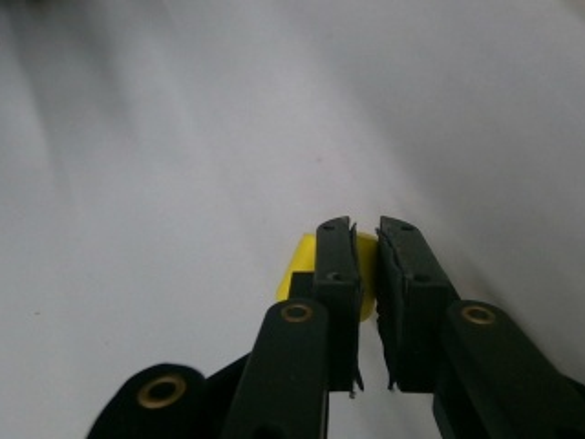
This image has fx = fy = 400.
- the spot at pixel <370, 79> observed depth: 157 mm.
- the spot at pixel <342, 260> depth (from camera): 84 mm.
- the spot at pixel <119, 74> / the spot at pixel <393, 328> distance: 180 mm.
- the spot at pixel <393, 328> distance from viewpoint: 79 mm.
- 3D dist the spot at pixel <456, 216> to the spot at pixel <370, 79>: 66 mm.
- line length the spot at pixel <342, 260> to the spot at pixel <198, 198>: 90 mm.
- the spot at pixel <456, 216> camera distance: 129 mm.
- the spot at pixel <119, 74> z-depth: 195 mm.
